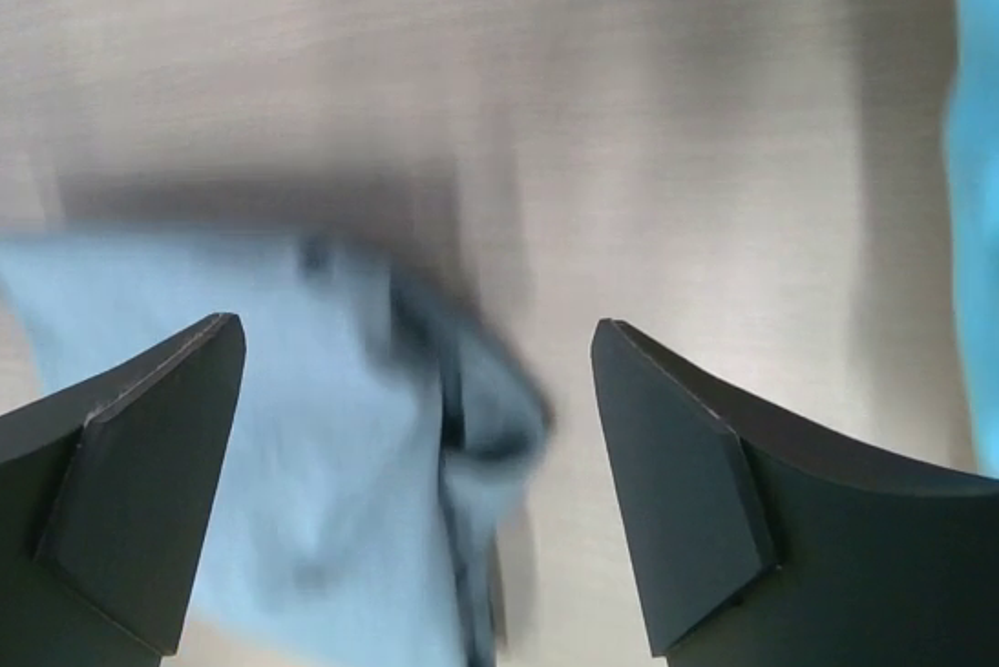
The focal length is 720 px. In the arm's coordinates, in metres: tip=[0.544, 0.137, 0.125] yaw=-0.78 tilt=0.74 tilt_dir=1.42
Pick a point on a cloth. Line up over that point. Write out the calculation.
Cloth: at (389, 437)
Going straight down, the gripper lands at: (565, 217)
Gap right in the picture ≈ -0.046 m
Gap up in the picture ≈ -0.077 m
Picture right, in the arm's axes = (cos(yaw), sin(yaw)) = (cos(-0.78), sin(-0.78)) = (0.711, -0.703)
Picture up, in the arm's axes = (-sin(yaw), cos(yaw)) = (0.703, 0.711)
Move = gap right × picture right + gap up × picture up = -0.046 × (0.711, -0.703) + (-0.077) × (0.703, 0.711) = (-0.087, -0.022) m
New position = tip + move = (0.544, 0.137) + (-0.087, -0.022) = (0.457, 0.115) m
Distance to move = √((-0.087)² + (-0.022)²) = 0.090 m
Lined up before moving (within 0.02 m)? 0.090 ≥ 0.02, so no
